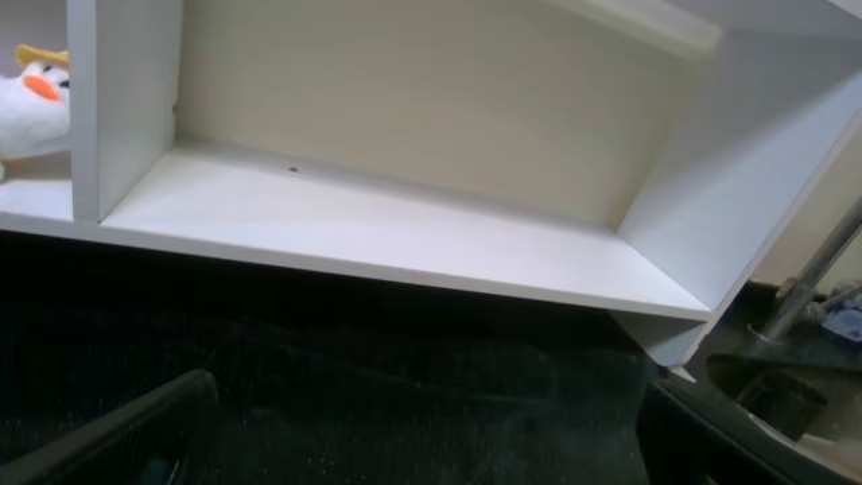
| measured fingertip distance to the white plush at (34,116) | 30.0 cm |
